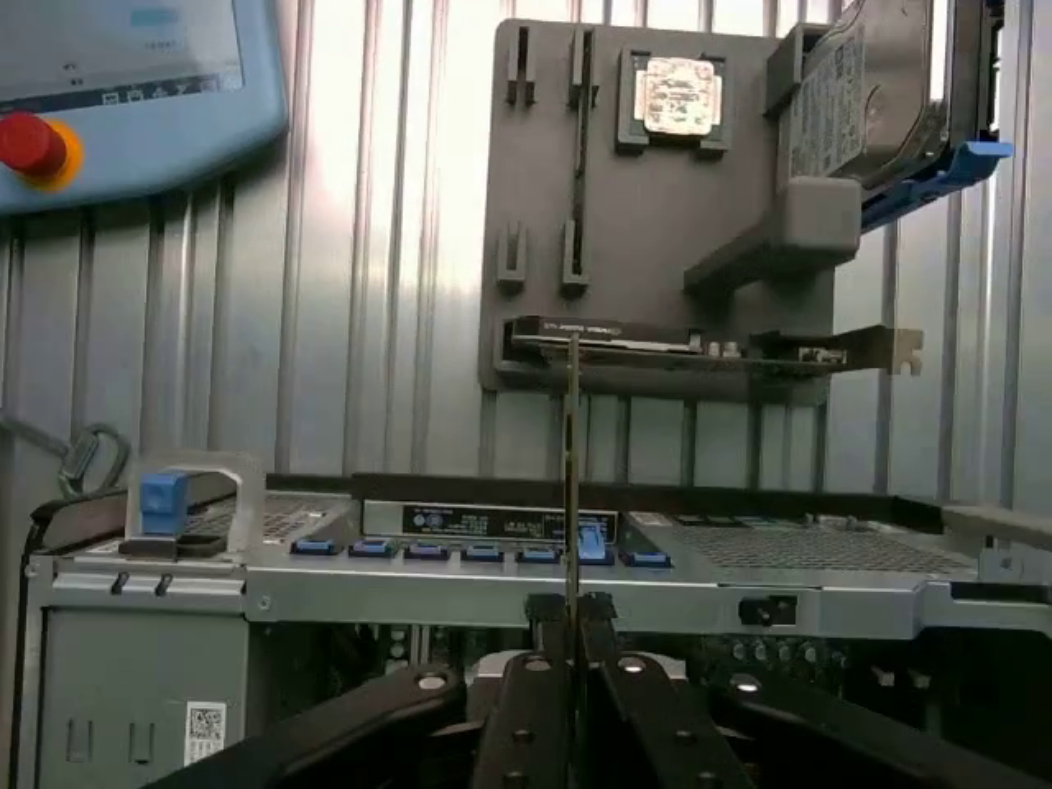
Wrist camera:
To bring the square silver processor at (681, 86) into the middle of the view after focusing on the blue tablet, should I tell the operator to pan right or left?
Right.
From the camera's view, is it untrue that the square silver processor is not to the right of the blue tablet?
Yes.
